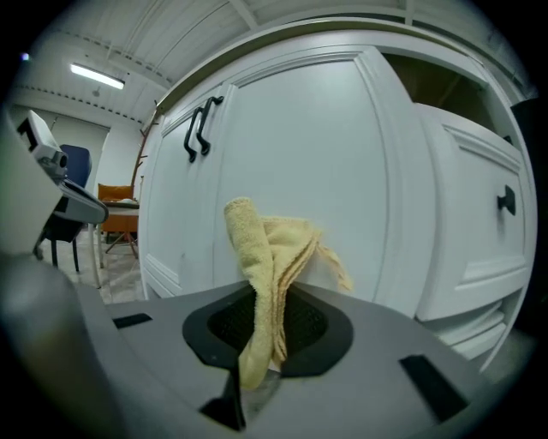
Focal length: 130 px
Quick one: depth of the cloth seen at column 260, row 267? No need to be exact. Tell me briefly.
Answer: About 92 mm.
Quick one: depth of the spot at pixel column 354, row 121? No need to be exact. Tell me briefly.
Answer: About 100 mm.
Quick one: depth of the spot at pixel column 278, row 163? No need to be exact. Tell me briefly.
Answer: About 129 mm.
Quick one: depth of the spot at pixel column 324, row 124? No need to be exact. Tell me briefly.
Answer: About 111 mm.
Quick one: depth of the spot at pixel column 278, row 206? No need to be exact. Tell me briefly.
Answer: About 126 mm.
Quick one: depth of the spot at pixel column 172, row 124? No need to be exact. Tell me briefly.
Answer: About 254 mm.
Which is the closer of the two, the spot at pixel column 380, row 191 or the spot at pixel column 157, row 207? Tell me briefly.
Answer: Closer: the spot at pixel column 380, row 191
